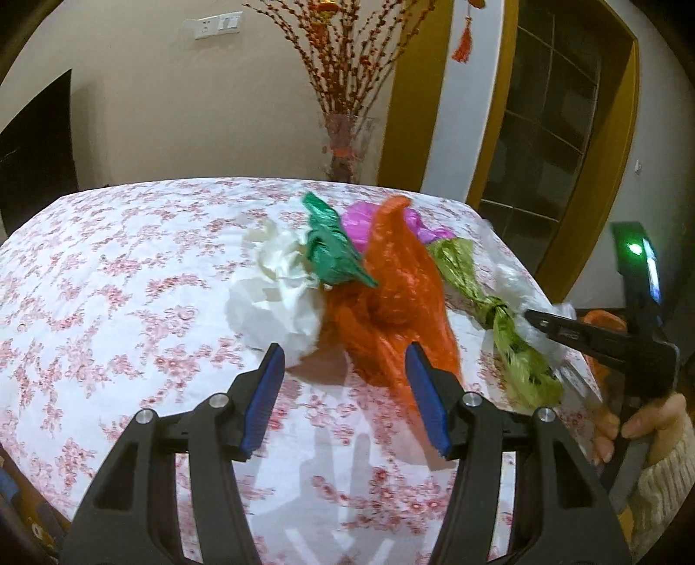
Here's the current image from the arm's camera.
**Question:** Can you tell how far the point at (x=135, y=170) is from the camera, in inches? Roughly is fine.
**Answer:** It's about 30in away.

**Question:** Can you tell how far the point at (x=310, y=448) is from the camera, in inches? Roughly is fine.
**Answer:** It's about 5in away.

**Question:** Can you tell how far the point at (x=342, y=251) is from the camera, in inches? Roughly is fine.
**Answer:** It's about 6in away.

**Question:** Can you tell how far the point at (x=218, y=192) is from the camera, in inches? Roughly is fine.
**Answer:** It's about 16in away.

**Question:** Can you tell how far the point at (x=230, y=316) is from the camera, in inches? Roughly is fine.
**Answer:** It's about 8in away.

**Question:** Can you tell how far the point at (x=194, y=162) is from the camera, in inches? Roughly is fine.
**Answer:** It's about 31in away.

